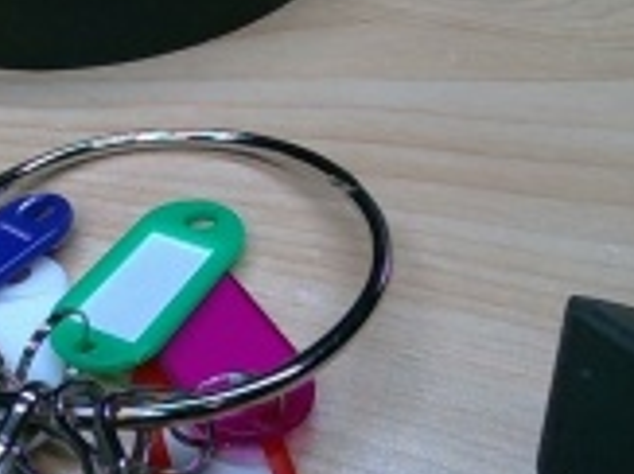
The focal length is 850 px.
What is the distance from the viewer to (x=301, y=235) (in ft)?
0.551

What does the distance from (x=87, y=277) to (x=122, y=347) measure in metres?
0.019

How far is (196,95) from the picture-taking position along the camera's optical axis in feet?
0.652

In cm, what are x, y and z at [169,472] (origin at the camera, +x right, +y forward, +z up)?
(-2.2, 12.3, -3.5)

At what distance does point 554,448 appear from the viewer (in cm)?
9.6

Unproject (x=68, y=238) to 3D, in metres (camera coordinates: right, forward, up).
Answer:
(-0.051, 0.167, 0.000)

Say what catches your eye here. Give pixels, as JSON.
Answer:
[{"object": "metal ring", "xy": [184, 262]}]

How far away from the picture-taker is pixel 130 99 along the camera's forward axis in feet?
0.651

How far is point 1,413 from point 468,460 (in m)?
0.072

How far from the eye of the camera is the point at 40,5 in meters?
0.193

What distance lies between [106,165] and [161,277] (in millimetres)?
42

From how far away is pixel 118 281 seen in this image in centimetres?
15.0

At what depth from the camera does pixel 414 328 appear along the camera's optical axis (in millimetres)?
152

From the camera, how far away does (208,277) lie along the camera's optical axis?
152 mm

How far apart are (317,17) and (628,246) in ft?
0.315

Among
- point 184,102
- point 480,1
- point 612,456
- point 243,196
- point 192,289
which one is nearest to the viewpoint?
point 612,456

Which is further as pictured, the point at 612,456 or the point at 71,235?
the point at 71,235

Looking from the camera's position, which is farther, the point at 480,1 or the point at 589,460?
the point at 480,1
